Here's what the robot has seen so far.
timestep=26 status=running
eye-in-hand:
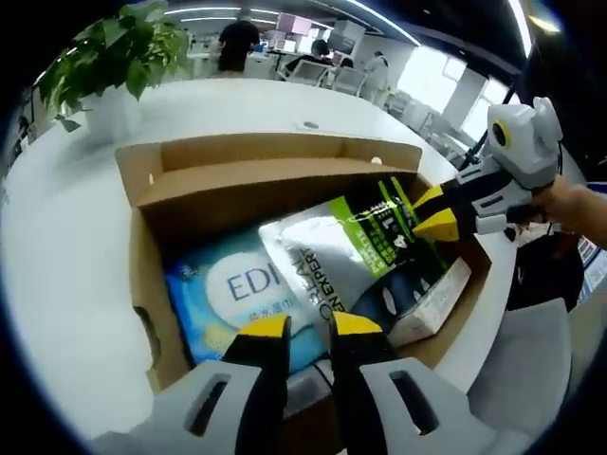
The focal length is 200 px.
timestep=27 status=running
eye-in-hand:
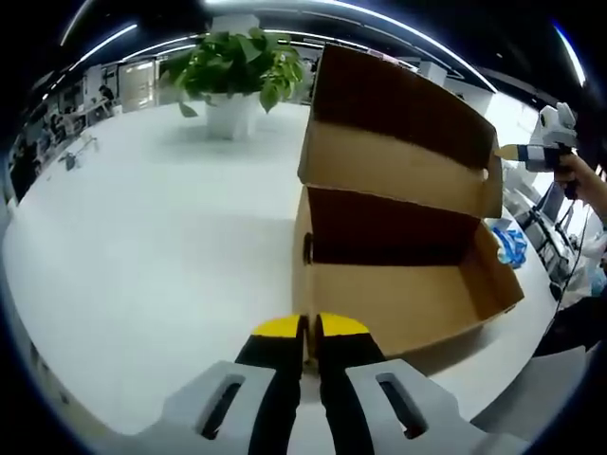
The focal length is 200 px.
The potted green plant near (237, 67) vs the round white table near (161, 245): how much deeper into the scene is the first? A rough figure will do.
0.08 m
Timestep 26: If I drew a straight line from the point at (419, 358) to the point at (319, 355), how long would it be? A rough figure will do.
0.07 m
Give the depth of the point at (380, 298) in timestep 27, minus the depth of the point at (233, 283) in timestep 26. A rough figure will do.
0.07 m
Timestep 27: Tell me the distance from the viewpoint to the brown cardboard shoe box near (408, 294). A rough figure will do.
0.21 m
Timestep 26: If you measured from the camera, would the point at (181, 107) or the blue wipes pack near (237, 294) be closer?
The blue wipes pack near (237, 294)
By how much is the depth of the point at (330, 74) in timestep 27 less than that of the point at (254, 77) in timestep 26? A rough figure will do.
2.00 m
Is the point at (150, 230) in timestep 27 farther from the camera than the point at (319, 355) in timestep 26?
Yes
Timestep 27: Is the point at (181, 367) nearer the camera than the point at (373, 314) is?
Yes
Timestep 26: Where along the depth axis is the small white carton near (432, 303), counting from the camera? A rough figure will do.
0.13 m
